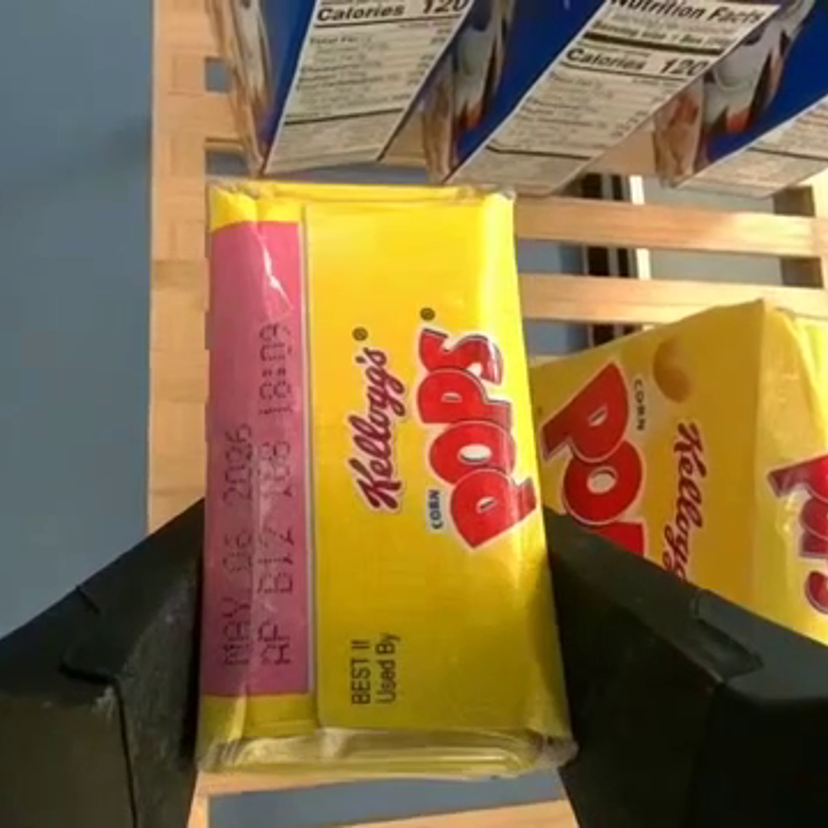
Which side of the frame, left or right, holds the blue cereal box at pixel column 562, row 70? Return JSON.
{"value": "right"}
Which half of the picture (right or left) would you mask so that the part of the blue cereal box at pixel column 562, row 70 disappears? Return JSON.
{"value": "right"}
